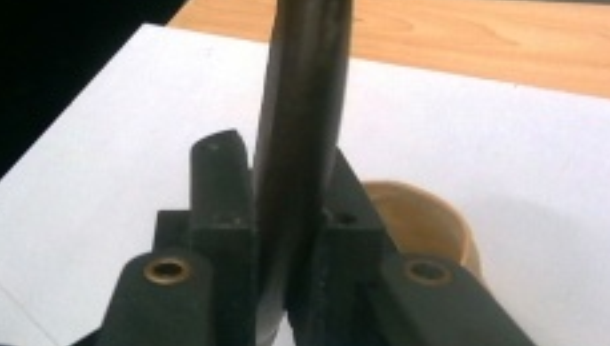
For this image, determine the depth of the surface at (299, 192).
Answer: Depth: 81 millimeters.
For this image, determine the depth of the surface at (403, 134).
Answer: Depth: 395 millimeters.
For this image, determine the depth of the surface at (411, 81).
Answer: Depth: 422 millimeters.
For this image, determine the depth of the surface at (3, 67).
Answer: Depth: 1074 millimeters.
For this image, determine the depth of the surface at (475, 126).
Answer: Depth: 378 millimeters.
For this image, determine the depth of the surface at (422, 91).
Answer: Depth: 412 millimeters.
